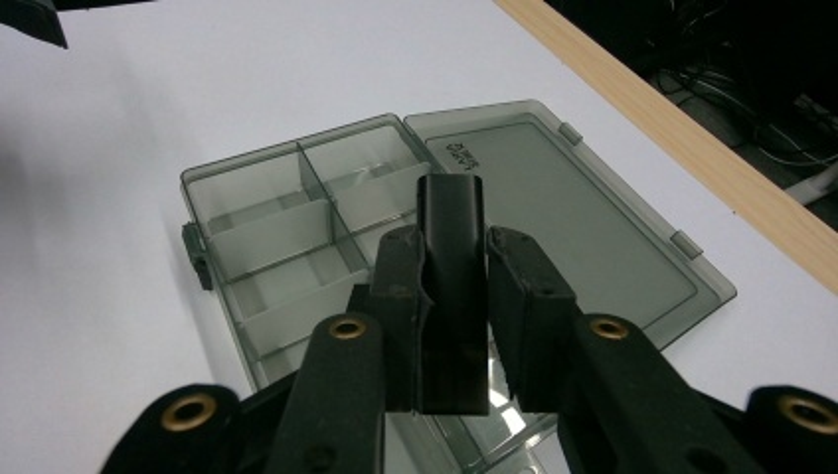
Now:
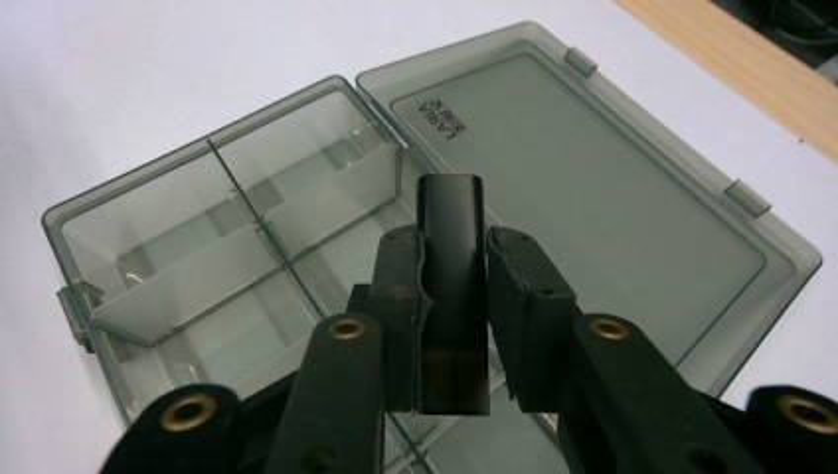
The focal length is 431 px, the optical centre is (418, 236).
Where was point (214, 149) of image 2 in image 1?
[301, 149]
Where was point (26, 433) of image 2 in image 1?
[132, 329]
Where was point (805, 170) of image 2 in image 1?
[735, 234]
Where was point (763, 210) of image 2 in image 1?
[697, 254]
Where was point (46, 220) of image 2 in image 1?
[183, 177]
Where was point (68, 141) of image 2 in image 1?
[181, 135]
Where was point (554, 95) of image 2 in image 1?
[548, 154]
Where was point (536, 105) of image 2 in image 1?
[534, 159]
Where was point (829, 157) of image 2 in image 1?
[755, 227]
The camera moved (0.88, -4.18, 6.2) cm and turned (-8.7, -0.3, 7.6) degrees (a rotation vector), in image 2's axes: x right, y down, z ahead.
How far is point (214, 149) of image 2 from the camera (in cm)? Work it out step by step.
In image 1: (301, 149)
Lens distortion: small
Without the rotation = (301, 149) rotated by (8.7, 0.3, -7.6) degrees = (283, 96)
Parallax in x = 283 − 214 = 69 px
Pixels from centre = 283 − 418 = -135 px
Depth = (focal length × move right − pixels from centre × move ahead) ÷ parallax = (431 × 0.88 − (-135) × 6.2) ÷ 69 = (379.28 − (-837)) ÷ 69 = 1216.28 ÷ 69 = 17.6 cm
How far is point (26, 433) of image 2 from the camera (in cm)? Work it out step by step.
In image 1: (132, 329)
Lens distortion: small
Without the rotation = (132, 329) rotated by (8.7, 0.3, -7.6) degrees = (153, 298)
Parallax in y = 298 − 433 = -135 px
Pixels from centre = 298 − 236 = 62 px
Depth = (focal length × move down − pixels from centre × move ahead) ÷ parallax = (431 × (-4.18) − 62 × 6.2) ÷ (-135) = (-1801.58 − 384.4) ÷ (-135) = -2185.98 ÷ (-135) = 16.2 cm
